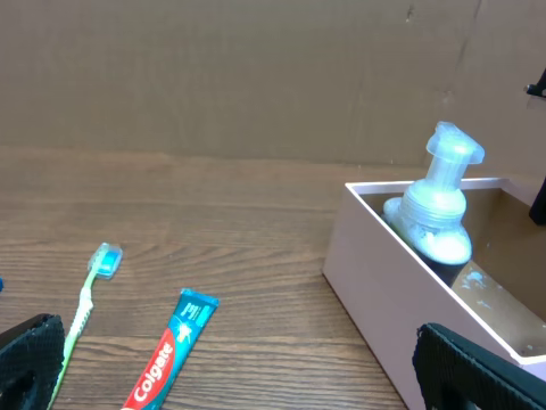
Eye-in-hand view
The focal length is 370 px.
Q1. To guard the green toothbrush @ <106, 257> against a sideways collision with the toothpaste tube @ <197, 305>, on which side of the green toothbrush @ <106, 257> should a bumper go, right or left?
A1. right

Q2. In Hebrew reading order, which of the toothpaste tube @ <197, 305> or the green toothbrush @ <106, 257> would be read last?
A2. the green toothbrush

